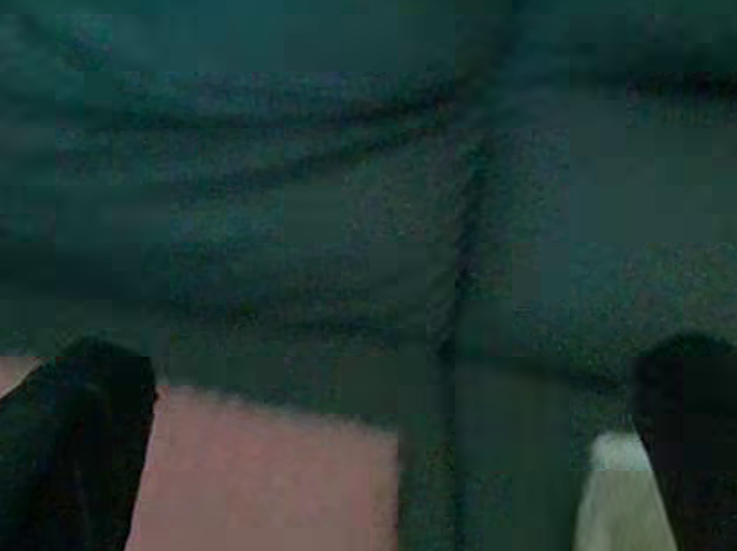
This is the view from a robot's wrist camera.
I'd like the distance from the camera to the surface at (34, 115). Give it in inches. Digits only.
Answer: 18.8
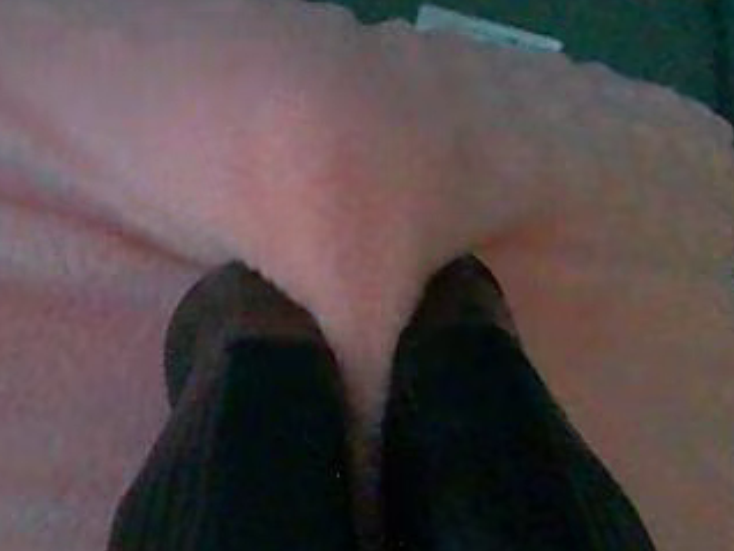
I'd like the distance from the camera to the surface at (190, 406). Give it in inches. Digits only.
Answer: 2.7
